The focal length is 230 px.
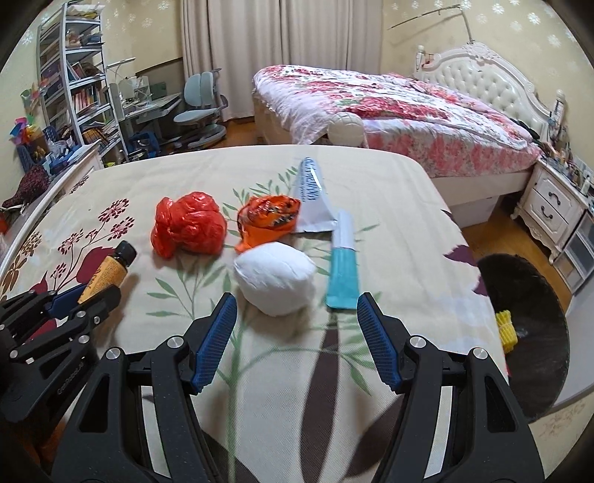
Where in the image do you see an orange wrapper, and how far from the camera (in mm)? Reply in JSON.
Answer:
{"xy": [267, 219], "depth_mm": 168}

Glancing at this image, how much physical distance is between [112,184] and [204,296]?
0.352m

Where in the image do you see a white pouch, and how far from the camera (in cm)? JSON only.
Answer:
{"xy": [311, 196], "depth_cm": 21.4}

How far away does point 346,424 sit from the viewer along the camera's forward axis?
9.6 cm

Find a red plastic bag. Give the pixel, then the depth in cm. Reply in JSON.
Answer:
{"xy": [189, 227], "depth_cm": 16.3}

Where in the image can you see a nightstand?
(553, 207)

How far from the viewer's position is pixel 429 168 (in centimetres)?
68.8

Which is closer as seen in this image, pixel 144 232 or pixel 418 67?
pixel 144 232

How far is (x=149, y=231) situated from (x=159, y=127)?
109.40 inches

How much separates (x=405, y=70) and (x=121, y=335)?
3.509 metres

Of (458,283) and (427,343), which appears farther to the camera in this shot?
(458,283)

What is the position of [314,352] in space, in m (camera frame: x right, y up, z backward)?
(0.010, -0.070, -0.129)

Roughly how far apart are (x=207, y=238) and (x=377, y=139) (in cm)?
56.2

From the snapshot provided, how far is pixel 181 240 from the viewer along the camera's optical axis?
16.9 centimetres

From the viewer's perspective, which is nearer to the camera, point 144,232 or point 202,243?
point 202,243

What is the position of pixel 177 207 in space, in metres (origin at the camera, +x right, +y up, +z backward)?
(-0.100, 0.027, -0.171)

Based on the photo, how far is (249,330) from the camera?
14.0cm

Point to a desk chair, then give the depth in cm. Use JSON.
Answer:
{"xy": [200, 108], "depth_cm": 203.1}

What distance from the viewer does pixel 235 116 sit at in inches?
98.22

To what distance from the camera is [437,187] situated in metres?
0.771

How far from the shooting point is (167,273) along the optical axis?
17.2 cm

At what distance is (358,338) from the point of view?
0.444 feet

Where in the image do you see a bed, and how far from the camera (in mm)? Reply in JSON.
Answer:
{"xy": [389, 111], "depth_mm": 568}
